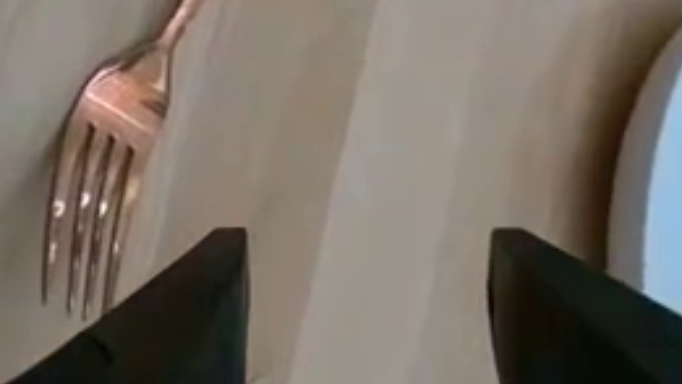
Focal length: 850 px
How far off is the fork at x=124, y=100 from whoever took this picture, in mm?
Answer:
181
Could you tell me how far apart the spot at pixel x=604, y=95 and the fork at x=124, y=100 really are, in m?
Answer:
0.190
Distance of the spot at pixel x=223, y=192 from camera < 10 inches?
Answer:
yes
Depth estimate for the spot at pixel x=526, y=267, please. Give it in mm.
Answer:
96
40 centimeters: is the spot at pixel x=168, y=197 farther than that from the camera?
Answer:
no
